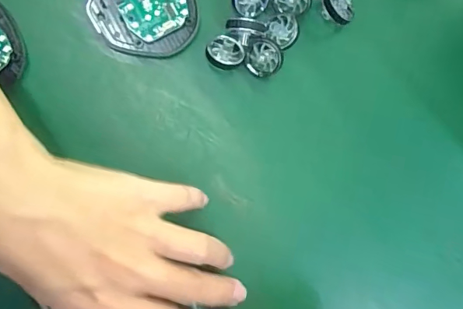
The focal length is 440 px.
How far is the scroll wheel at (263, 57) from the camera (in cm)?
29.7
